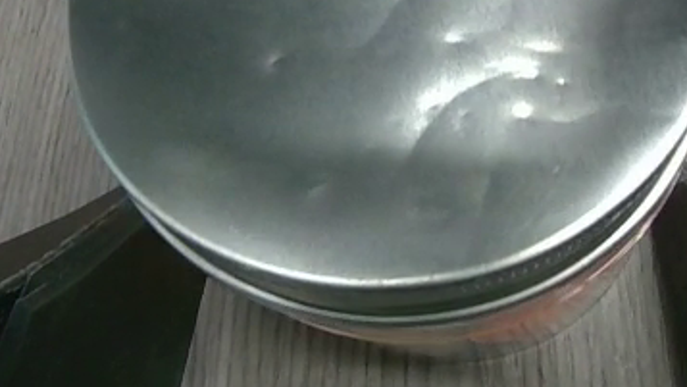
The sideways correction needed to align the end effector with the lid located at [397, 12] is 0.003 m to the left.
